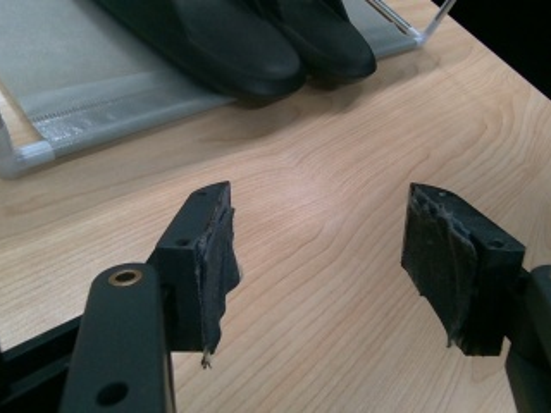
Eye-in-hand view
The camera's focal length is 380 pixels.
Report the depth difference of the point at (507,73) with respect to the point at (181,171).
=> The offset in depth of the point at (507,73) relative to the point at (181,171) is 29.5 cm.
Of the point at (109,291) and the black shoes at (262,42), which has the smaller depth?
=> Comparing the point at (109,291) with the black shoes at (262,42), the nearer to the camera is the point at (109,291).
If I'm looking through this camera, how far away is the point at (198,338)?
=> The distance from the camera to the point at (198,338) is 7.7 cm.
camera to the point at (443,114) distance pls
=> The distance from the camera to the point at (443,114) is 39.3 cm.
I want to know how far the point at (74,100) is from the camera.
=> Seen from the camera, the point at (74,100) lies at a depth of 22.9 cm.
